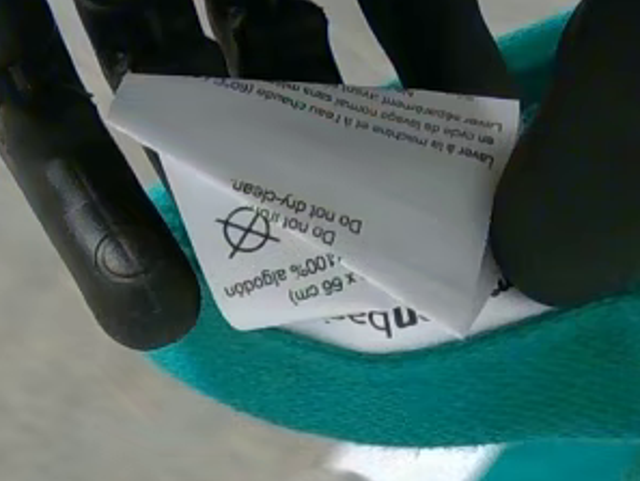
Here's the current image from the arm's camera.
### Who's closer to the camera, point (119, 376) or point (425, 479)?
A: point (425, 479) B: point (119, 376)
A

### the depth at point (117, 473)?
A: 61.5 centimetres B: 38.3 centimetres
A

### What's the distance between point (121, 350) and point (119, 376)?
1.9 centimetres.

### how far away is point (505, 5) from the camera in this shot
A: 147.1 centimetres B: 68.3 centimetres
B

